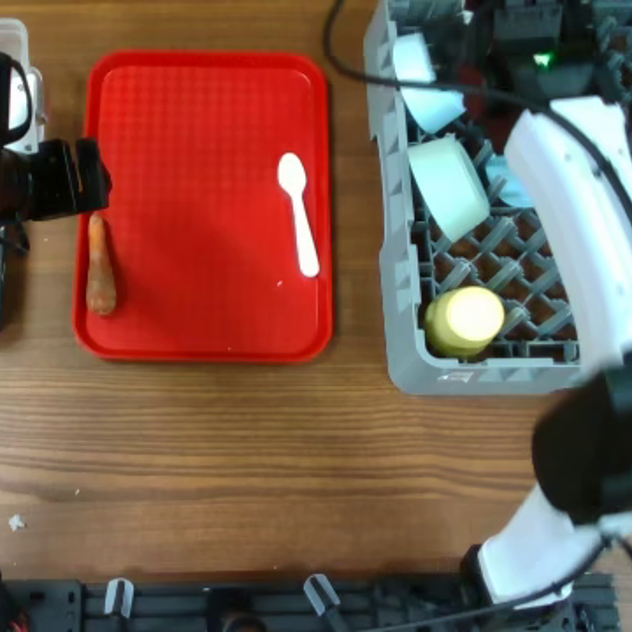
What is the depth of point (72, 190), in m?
0.709
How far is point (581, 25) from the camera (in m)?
0.676
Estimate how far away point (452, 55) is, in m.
0.706
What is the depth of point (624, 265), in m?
0.465
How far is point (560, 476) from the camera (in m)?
0.494
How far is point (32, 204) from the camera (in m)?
0.701
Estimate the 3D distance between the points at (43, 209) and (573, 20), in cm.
48.3
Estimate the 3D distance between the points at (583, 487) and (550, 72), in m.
0.267
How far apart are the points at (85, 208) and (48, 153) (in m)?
0.058
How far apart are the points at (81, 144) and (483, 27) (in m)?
0.351
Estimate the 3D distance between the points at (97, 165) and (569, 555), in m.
0.493
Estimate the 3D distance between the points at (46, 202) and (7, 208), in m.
0.054
